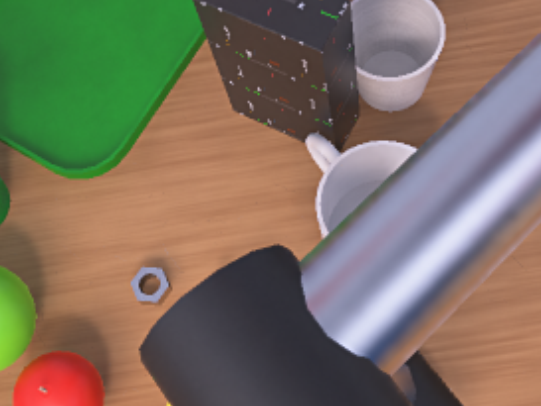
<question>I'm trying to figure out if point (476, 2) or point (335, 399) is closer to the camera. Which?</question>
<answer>point (335, 399)</answer>
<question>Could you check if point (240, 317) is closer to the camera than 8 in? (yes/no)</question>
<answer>No.</answer>
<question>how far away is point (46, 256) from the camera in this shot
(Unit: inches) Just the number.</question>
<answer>30.5</answer>
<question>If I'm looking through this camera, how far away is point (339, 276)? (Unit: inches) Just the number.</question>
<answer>13.8</answer>
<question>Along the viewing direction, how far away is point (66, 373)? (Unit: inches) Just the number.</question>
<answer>27.1</answer>
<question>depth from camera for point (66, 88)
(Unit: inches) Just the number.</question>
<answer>32.2</answer>
